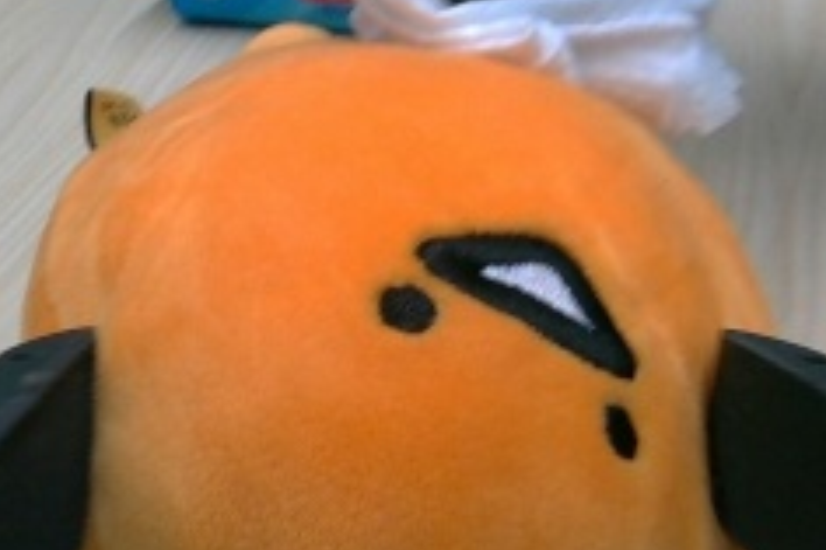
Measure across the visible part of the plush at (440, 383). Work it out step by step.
True span ≈ 7.0 cm
Edges: (99, 381), (708, 385)
Span in pixels = √((708 - 99)² + (385 - 381)²) = 609 px
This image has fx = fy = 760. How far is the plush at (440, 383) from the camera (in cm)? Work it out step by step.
Depth = focal length × true span / span in pixels = 760 × 7.0 / 609 = 8.7 cm
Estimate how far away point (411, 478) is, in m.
0.07
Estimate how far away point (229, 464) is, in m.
0.07
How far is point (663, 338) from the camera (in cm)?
8.7
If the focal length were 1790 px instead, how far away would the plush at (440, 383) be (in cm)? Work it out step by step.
Depth = focal length × true span / span in pixels = 1790 × 7.0 / 609 = 20.6 cm
